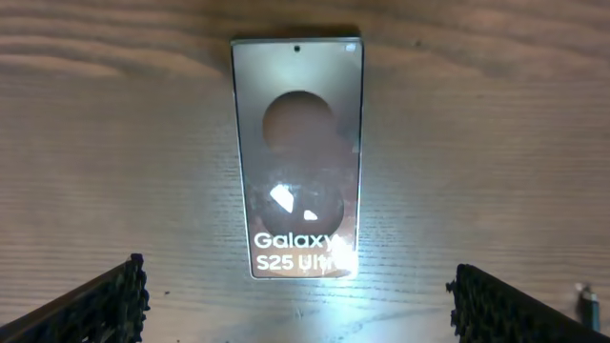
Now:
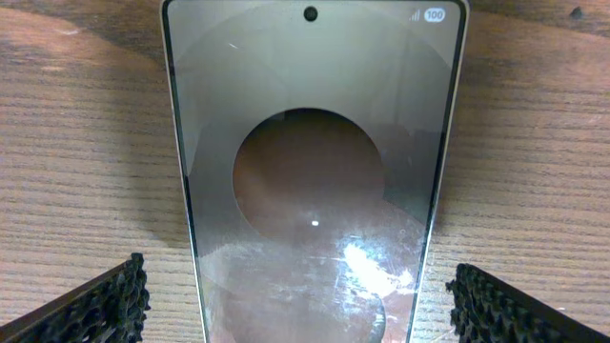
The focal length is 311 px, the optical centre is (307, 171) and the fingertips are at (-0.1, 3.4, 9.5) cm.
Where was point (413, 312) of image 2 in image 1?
[357, 198]
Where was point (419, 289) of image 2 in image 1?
[360, 185]
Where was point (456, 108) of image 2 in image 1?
[365, 87]
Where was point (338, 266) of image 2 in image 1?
[316, 172]
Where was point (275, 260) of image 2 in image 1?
[283, 170]
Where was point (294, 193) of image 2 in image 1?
[292, 135]
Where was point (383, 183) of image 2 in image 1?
[334, 128]
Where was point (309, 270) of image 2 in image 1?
[301, 175]
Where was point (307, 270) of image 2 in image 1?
[300, 175]
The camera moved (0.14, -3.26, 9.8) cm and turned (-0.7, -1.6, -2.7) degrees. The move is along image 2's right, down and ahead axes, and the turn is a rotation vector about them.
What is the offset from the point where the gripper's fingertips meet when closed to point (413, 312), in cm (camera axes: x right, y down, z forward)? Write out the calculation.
Match in image 1: (357, 198)
Lens distortion: small
Corrected for the turn = (357, 198) rotated by (0.7, 1.6, 2.7) degrees = (365, 197)
Disparity in y = 197 - 312 = -115 px
Pixels from centre = 197 - 171 = 26 px
Depth = (focal length * move down - pixels from centre * move ahead) / disparity = (311 * (-3.26) - 26 * 9.8) / (-115) = (-1013.86 - 254.8) / (-115) = -1268.66 / (-115) = 11.0 cm
Right of the camera = (x - centre x) * depth / focal length = (413 - 307) * 11.0 / 311 = 3.7 cm
Down from the camera = (y - centre y) * depth / focal length = (312 - 171) * 11.0 / 311 = 5.0 cm
Offset = (right, down, depth) - fingertips = (3.7, 5.0, 11.0) - (-0.1, 3.4, 9.5) = (3.8, 1.6, 1.5) cm
Between the fingers? no
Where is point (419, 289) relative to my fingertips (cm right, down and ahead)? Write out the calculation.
Match in image 1: (360, 185)
Lens distortion: small
Corrected for the turn = (360, 185) rotated by (0.7, 1.6, 2.7) degrees = (368, 184)
Disparity in y = 184 - 289 = -105 px
Pixels from centre = 184 - 171 = 13 px
Depth = (focal length * move down - pixels from centre * move ahead) / disparity = (311 * (-3.26) - 13 * 9.8) / (-105) = (-1013.86 - 127.4) / (-105) = -1141.26 / (-105) = 10.9 cm
Right of the camera = (x - centre x) * depth / focal length = (419 - 307) * 10.9 / 311 = 3.9 cm
Down from the camera = (y - centre y) * depth / focal length = (289 - 171) * 10.9 / 311 = 4.1 cm
Offset = (right, down, depth) - fingertips = (3.9, 4.1, 10.9) - (-0.1, 3.4, 9.5) = (4.0, 0.7, 1.4) cm
Between the fingers? maybe
